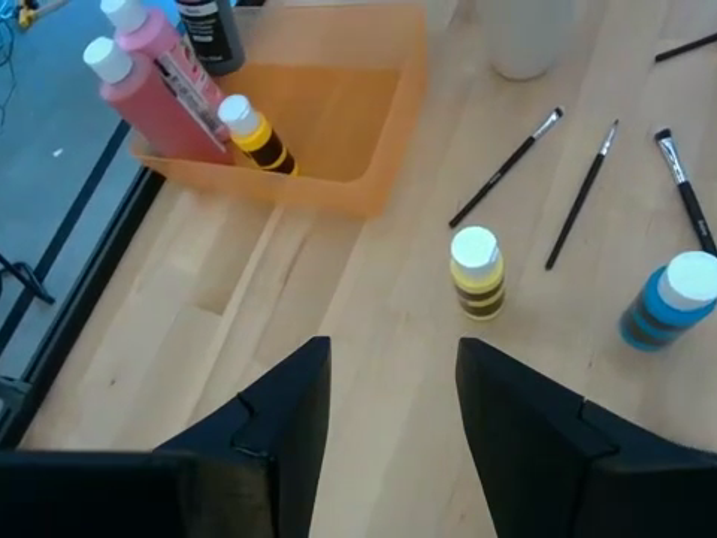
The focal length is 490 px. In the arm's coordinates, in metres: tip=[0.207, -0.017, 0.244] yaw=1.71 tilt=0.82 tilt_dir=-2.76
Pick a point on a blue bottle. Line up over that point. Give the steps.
Blue bottle: pixel (687, 284)
Where the gripper would land: (457, 452)
Offset right in the picture ≈ 0.127 m
Offset up in the picture ≈ 0.068 m
Picture right, in the arm's axes = (cos(yaw), sin(yaw)) = (cos(1.71), sin(1.71)) = (-0.139, 0.990)
Picture up, in the arm's axes = (-sin(yaw), cos(yaw)) = (-0.990, -0.139)
Move = offset right × picture right + offset up × picture up = 0.127 × (-0.139, 0.990) + 0.068 × (-0.990, -0.139) = (-0.085, 0.116) m
Goal = tip + move = (0.207, -0.017) + (-0.085, 0.116) = (0.122, 0.099) m
Distance to move = √((-0.085)² + 0.116²) = 0.144 m
Lined up before moving (within 0.02 m)? 0.144 ≥ 0.02, so no
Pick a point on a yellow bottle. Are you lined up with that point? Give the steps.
Yellow bottle: pixel (474, 248)
Where the gripper would land: (457, 452)
Offset right in the picture ≈ 0.025 m
Offset up in the picture ≈ 0.104 m
Picture right, in the arm's axes = (cos(yaw), sin(yaw)) = (cos(1.71), sin(1.71)) = (-0.139, 0.990)
Picture up, in the arm's axes = (-sin(yaw), cos(yaw)) = (-0.990, -0.139)
Move = offset right × picture right + offset up × picture up = 0.025 × (-0.139, 0.990) + 0.104 × (-0.990, -0.139) = (-0.106, 0.010) m
Goal = tip + move = (0.207, -0.017) + (-0.106, 0.010) = (0.101, -0.007) m
Distance to move = √((-0.106)² + 0.010²) = 0.106 m
Lined up (within 0.02 m)? 0.106 ≥ 0.02, so no
